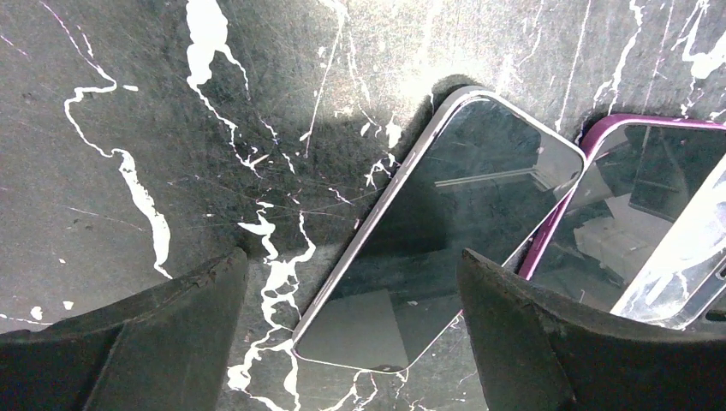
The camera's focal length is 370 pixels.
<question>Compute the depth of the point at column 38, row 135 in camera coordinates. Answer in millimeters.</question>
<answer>about 110 mm</answer>
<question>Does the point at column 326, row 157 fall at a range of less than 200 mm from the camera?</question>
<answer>yes</answer>
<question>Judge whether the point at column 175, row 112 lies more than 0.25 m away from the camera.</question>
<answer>no</answer>
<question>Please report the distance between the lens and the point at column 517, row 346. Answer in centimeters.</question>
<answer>about 9.2 cm</answer>
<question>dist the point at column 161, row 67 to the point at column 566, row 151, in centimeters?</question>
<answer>about 14.5 cm</answer>
